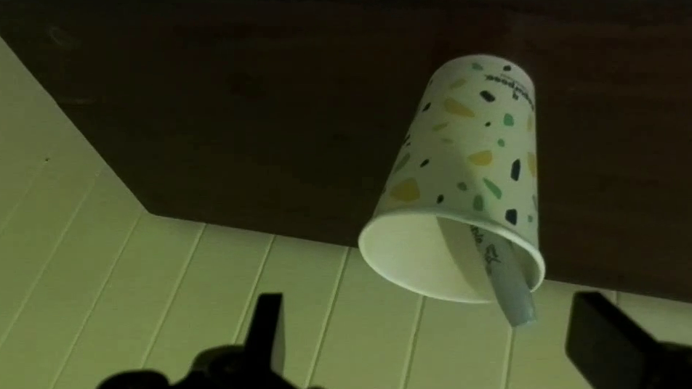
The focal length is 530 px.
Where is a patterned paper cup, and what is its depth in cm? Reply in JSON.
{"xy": [480, 154], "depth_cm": 24.4}
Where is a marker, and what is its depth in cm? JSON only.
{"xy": [511, 285], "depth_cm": 25.7}
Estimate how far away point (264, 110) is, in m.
0.38
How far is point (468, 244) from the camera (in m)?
0.29
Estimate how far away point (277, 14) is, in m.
0.30
